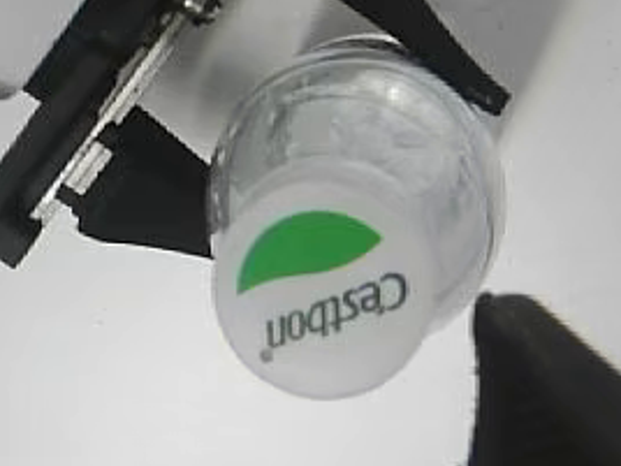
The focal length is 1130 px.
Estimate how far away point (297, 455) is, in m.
0.349
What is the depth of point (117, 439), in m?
0.362
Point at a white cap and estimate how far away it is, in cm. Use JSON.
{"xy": [323, 267], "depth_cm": 15.0}
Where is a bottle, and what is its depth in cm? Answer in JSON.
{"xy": [353, 186], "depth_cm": 15.2}
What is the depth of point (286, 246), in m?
0.151
